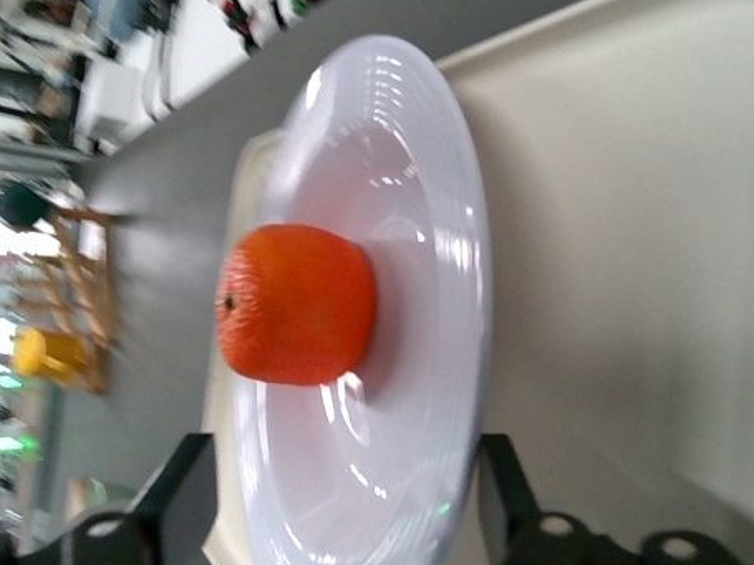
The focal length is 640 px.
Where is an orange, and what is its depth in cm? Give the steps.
Pixel: (297, 292)
Edge pixels: (216, 304), (375, 304)
Size in the image = 375 - 216 = 159 px
Physical size ≈ 6.5 cm
Depth = focal length * physical size / size in the image = 640 * 6.5 / 159 = 26.2 cm
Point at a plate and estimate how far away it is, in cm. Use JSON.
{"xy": [353, 464], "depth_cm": 26.3}
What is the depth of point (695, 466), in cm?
14.9
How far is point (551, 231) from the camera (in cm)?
19.9
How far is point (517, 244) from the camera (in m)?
0.21
